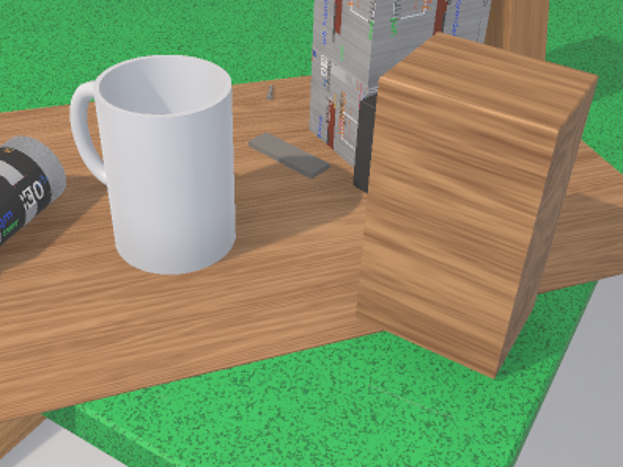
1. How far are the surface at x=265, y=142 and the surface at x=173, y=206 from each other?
157 millimeters
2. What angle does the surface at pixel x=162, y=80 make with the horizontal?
90 degrees
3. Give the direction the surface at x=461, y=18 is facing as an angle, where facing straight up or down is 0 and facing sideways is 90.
90 degrees
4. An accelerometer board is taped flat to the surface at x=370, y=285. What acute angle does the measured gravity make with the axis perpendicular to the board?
90 degrees
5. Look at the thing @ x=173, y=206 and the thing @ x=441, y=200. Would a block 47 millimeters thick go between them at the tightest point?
yes
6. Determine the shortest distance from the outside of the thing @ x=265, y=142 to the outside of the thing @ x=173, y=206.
70 millimeters
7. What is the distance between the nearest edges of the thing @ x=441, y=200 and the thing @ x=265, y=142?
101 millimeters
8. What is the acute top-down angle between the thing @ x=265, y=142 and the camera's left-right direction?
41 degrees
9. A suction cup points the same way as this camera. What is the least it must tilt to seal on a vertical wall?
38 degrees
